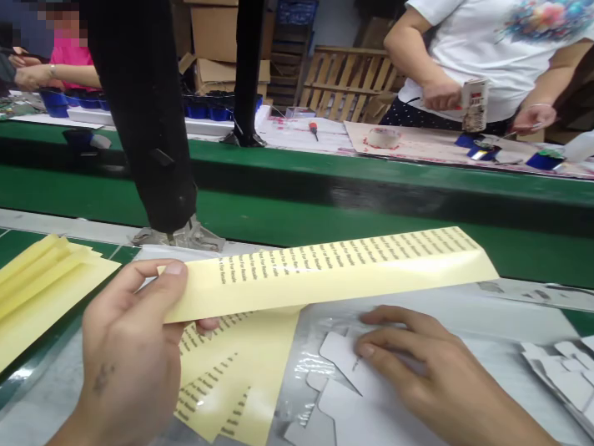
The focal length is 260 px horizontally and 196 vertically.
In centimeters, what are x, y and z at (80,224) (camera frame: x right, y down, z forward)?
(-32.1, 0.4, 34.3)

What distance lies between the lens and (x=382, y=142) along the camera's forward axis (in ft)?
2.365

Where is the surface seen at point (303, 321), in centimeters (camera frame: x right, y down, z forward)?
(0.5, 13.5, 29.0)

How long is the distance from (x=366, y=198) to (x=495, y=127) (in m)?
0.708

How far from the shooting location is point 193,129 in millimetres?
625

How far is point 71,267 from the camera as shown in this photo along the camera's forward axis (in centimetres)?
26.5

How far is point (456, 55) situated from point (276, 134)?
55.0 cm

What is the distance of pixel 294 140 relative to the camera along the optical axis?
2.286 ft

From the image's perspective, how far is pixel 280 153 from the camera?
0.633 metres

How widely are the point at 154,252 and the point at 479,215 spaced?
549 millimetres

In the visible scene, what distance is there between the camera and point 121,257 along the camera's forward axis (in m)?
0.306

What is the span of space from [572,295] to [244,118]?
65.4cm

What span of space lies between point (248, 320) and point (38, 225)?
348mm

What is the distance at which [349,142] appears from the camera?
0.731 m

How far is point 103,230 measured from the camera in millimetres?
339

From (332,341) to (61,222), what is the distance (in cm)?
41.4

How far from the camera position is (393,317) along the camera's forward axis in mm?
285

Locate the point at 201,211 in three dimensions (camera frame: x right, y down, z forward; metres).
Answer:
(-0.158, -0.025, 0.413)
